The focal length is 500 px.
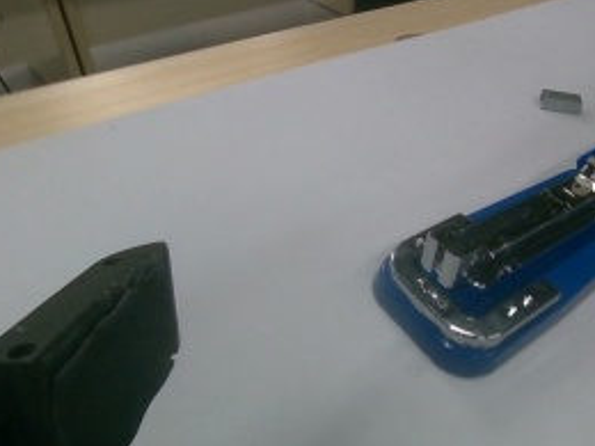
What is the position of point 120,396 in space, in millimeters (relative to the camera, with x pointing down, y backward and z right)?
(26, -76, -26)

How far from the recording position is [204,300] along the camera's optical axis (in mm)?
193

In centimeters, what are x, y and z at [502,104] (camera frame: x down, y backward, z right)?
(-7.5, -30.1, 12.9)

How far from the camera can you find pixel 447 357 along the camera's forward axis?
0.165 meters

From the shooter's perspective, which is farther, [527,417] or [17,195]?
[17,195]

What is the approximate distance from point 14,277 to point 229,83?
0.693 feet

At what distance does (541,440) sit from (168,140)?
0.220m

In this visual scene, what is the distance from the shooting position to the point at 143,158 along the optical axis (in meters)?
0.258

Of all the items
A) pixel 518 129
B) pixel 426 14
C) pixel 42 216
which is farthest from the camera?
pixel 426 14

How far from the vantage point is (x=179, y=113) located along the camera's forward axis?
29.0cm

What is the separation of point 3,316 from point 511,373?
18.2cm

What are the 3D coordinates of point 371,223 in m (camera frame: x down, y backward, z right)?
(0.000, -0.223, 0.034)

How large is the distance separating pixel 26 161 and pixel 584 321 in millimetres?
263

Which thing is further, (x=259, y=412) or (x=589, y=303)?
(x=589, y=303)

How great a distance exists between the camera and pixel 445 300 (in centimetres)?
16.8

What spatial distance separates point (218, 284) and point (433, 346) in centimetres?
8.6

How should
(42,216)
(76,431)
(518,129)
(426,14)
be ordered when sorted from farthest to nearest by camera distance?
(426,14) > (518,129) > (42,216) > (76,431)

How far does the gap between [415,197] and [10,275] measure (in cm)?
17.4

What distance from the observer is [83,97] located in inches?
13.60

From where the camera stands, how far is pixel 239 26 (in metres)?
1.534

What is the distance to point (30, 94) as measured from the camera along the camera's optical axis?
0.348 m

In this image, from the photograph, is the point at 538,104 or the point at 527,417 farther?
the point at 538,104

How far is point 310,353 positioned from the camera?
174mm
